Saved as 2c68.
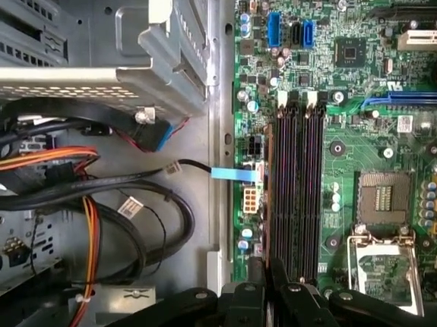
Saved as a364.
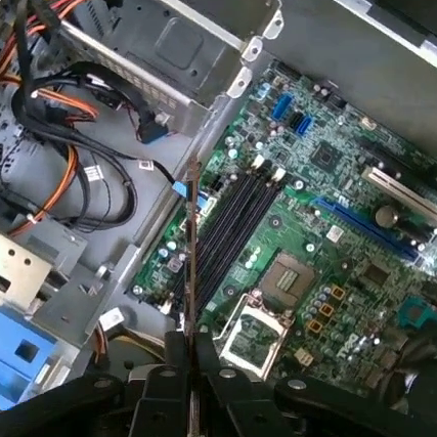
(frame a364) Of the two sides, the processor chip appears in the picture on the right.
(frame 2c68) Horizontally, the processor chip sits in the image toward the right.
